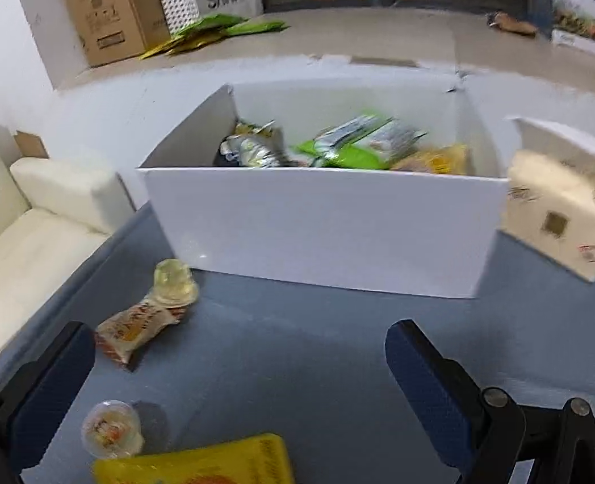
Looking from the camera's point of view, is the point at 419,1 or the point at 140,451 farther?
the point at 419,1

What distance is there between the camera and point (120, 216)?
33.07 inches

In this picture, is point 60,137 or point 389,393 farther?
point 60,137

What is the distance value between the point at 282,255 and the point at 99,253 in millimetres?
237

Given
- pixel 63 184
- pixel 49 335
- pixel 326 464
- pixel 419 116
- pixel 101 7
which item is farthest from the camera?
pixel 63 184

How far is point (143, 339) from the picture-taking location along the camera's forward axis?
263 millimetres

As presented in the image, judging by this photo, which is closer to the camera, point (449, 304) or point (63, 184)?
point (449, 304)

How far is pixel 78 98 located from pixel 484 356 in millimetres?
897

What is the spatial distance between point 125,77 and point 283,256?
532 mm

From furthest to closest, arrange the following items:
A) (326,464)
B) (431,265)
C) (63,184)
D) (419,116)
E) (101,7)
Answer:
(63,184), (101,7), (419,116), (431,265), (326,464)

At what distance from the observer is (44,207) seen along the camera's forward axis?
0.959 meters

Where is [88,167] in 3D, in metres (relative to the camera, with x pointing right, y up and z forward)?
(-0.572, 0.204, 0.826)

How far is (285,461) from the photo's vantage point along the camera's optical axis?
183 millimetres

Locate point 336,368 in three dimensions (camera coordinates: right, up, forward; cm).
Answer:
(3.1, -9.4, 24.7)

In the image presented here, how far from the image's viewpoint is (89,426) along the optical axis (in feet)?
0.624

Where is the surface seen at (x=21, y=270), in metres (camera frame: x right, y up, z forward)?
(-0.747, -0.090, 0.738)

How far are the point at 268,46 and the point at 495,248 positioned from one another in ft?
1.456

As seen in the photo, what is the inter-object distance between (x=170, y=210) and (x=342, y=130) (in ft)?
0.558

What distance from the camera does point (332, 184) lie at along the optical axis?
0.743ft

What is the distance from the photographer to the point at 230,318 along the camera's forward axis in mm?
290

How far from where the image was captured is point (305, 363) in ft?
0.830

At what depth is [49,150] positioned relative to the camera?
89.7cm

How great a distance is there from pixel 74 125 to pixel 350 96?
75.2cm
